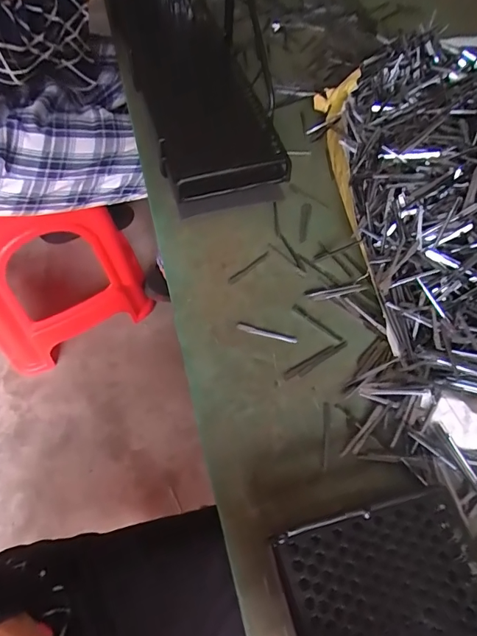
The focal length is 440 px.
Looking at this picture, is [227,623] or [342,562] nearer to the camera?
[342,562]

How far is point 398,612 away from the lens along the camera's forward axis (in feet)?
1.04

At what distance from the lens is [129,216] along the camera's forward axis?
47.52 inches

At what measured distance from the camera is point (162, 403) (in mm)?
1089

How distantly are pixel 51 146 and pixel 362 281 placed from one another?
551mm

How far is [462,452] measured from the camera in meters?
0.43

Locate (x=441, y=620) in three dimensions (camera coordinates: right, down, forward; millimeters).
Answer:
(142, 212, 312)

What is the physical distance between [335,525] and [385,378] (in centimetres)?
17.9

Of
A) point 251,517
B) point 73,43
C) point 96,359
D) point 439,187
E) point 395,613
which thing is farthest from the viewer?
point 96,359

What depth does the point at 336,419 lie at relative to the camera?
0.45 meters

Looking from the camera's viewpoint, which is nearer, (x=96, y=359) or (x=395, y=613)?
(x=395, y=613)

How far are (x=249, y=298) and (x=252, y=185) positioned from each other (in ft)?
0.53

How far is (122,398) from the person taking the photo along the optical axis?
1.12 meters

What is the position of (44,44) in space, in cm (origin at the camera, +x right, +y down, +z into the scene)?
(-28.0, -39.5, 64.2)

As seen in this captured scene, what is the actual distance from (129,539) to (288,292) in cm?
32.8

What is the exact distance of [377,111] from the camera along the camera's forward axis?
0.61m

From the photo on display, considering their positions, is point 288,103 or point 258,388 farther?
point 288,103

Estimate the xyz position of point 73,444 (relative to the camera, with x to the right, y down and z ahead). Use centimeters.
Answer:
(-38.7, 29.9, 104.7)

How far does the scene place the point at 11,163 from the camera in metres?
0.73

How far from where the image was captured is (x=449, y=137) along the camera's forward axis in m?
0.53

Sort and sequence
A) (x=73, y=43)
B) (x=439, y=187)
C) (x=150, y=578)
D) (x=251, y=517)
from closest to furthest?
(x=251, y=517) < (x=150, y=578) < (x=439, y=187) < (x=73, y=43)

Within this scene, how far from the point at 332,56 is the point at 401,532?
2.591 feet

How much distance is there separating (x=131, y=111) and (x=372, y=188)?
0.47 m
